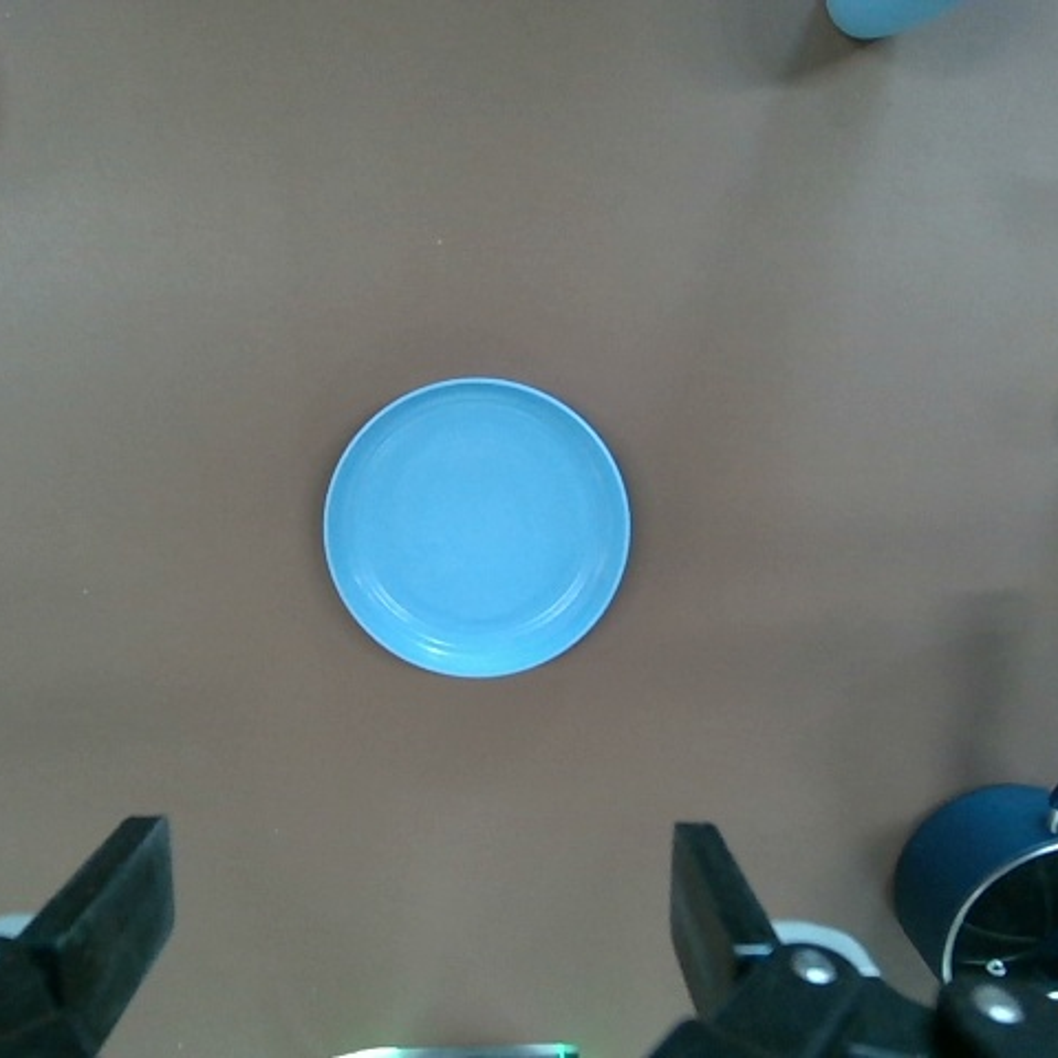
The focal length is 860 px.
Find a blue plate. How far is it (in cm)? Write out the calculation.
Position in the image: (477, 523)
Edges: (325, 527), (629, 527)
Size in the image = 629 - 325 = 304 px
Physical size ~ 20.1 cm
Depth = focal length * physical size / size in the image = 860 * 20.1 / 304 = 56.9 cm
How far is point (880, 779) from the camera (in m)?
0.625
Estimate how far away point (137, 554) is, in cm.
58.7
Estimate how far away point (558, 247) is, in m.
0.546
